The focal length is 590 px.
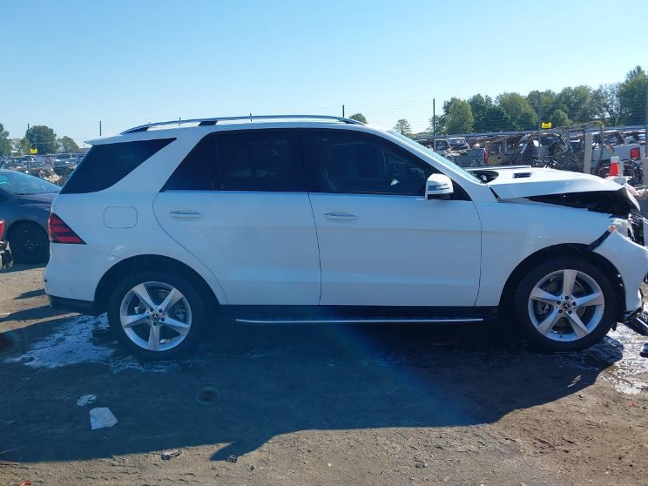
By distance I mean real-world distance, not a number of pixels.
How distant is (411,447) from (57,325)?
4.26 metres

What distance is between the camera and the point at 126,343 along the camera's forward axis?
4.94 meters

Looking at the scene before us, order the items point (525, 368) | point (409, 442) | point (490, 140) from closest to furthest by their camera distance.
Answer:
1. point (409, 442)
2. point (525, 368)
3. point (490, 140)

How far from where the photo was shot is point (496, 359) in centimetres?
481

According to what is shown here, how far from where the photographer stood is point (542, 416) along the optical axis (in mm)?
3845

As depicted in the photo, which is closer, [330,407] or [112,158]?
[330,407]

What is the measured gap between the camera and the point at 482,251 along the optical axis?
4.67 metres

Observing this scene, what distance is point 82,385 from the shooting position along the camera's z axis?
180 inches

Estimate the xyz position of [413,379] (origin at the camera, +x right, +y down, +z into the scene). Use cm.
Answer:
(68, 103, 446)

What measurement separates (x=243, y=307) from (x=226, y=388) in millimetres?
731

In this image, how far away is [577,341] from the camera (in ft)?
15.6

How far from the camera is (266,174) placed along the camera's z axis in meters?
4.89

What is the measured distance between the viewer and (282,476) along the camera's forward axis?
3274 mm

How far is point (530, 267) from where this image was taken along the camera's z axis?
4.75 m

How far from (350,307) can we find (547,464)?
1.96 m

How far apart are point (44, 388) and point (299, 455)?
90.7 inches

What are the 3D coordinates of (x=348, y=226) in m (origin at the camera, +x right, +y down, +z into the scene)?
(0.20, -0.14, 4.67)

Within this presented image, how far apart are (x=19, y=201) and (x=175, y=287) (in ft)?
20.5

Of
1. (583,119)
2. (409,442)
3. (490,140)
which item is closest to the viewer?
(409,442)

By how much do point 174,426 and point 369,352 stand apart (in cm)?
184

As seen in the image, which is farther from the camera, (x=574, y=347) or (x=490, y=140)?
(x=490, y=140)

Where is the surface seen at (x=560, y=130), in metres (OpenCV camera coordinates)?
(8.99, -4.29, 22.30)

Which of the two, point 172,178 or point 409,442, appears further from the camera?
point 172,178
